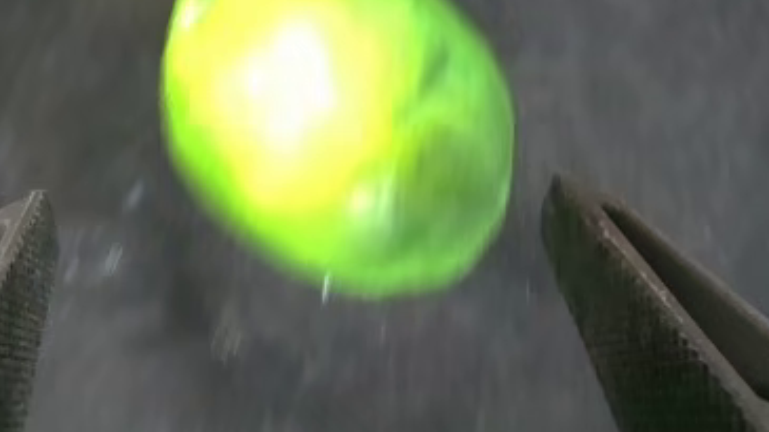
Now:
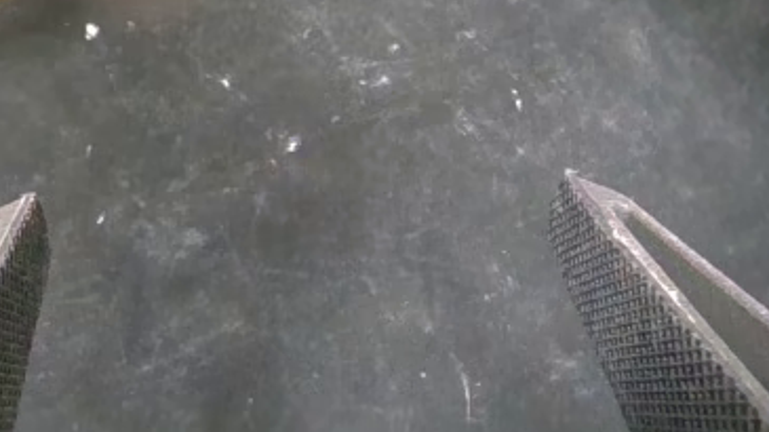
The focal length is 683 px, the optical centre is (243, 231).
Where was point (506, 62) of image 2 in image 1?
hidden
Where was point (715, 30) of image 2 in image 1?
[698, 127]
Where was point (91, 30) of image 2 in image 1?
out of view
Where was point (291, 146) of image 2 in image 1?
out of view
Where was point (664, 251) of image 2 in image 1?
on the gripper
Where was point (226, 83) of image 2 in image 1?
out of view
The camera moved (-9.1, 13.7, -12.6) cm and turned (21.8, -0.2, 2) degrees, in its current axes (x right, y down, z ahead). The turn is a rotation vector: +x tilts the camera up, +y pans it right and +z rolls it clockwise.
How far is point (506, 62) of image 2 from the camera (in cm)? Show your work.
In image 1: hidden, so can't triangulate
Depth ≈ 29.7 cm
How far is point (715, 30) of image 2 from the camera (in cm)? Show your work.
In image 1: (698, 127)
Lens distortion: small
Without the rotation = (698, 127) rotated by (-21.8, 0.2, -2) degrees = (707, 374)
Disparity in y = 374 - 30 = 344 px
Pixels from centre = 374 - 231 = 143 px
Depth = (focal length × move down - pixels from centre × move ahead) / disparity = (683 × 13.7 - 143 × (-12.6)) / 344 = (9357.1 - (-1801.8)) / 344 = 11158.9 / 344 = 32.4 cm
